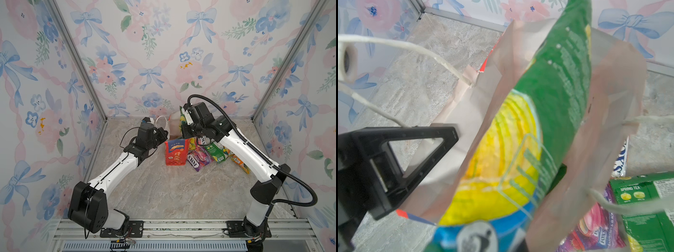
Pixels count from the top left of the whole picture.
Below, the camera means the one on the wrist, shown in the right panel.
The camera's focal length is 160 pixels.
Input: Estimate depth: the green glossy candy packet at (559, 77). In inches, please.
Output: About 3.0 in.
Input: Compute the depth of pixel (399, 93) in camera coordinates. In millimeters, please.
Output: Looks like 498 mm.
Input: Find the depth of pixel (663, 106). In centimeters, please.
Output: Roughly 38.1 cm.
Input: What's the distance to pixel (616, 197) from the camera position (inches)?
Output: Roughly 12.5 in.
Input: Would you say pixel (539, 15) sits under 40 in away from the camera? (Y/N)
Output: Y
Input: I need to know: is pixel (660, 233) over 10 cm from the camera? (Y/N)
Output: Y
